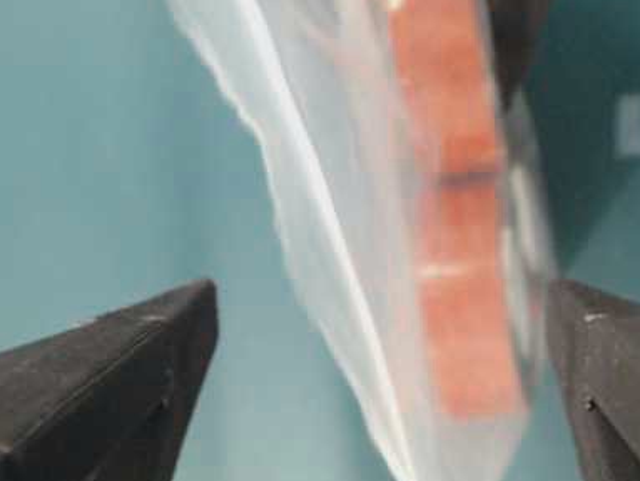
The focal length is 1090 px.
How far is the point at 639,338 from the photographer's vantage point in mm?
116

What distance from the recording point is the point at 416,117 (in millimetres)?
236

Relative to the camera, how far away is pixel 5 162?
0.384 m

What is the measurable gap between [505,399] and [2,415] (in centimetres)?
17.1

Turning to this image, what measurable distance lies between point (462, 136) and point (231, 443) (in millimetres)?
183

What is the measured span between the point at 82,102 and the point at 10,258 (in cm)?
6.2

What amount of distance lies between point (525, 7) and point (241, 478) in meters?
0.203

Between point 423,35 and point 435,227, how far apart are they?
4.3 centimetres

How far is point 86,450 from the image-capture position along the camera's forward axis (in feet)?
0.362

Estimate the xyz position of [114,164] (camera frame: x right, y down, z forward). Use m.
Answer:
(-0.070, -0.026, 0.375)

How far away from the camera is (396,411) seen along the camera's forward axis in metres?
0.181

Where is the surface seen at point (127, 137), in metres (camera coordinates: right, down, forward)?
(-0.065, -0.035, 0.372)

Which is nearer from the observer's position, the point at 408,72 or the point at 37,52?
the point at 408,72

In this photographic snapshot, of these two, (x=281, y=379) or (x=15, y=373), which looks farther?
(x=281, y=379)

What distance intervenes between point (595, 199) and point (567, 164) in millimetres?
14

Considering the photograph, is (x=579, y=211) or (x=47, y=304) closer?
(x=579, y=211)

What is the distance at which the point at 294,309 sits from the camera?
0.370 meters

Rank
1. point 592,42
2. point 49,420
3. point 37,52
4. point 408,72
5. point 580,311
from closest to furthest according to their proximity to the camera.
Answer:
point 49,420
point 580,311
point 408,72
point 592,42
point 37,52

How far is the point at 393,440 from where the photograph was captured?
0.592 feet

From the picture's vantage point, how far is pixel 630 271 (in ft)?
1.119

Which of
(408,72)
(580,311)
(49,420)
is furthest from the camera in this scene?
(408,72)

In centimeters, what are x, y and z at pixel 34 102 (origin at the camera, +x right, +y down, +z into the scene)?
(-9.7, -4.7, 37.8)

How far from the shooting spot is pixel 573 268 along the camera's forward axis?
1.132 ft
